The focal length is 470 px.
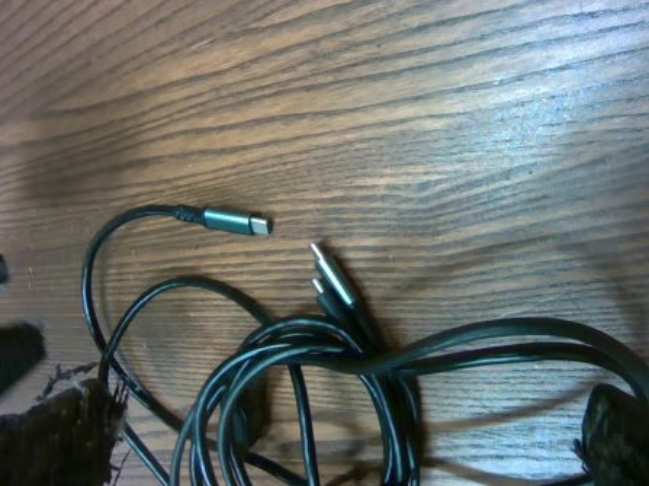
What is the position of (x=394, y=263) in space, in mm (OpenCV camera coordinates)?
(27, 8, 177)

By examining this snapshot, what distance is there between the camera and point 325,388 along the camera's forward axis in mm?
204

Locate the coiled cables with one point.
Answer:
[333,369]

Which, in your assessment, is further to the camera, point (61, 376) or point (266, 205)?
point (61, 376)

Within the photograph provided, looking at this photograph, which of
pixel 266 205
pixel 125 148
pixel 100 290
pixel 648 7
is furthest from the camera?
pixel 100 290

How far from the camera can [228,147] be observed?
20.4 cm

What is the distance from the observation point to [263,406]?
8.83 inches

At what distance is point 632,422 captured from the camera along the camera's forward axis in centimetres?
7.5

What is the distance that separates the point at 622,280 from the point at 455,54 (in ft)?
0.293

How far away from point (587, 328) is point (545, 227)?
35 mm

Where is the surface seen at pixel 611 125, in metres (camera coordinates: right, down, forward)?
(0.085, -0.035, 0.133)

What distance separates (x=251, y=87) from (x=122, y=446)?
0.225 meters

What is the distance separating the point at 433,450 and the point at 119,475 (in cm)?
20.9

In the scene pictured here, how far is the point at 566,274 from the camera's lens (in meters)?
0.147

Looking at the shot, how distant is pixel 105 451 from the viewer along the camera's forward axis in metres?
0.090

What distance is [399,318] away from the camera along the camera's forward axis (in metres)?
0.180

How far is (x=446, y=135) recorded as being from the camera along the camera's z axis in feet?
0.517

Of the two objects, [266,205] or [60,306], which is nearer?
[266,205]
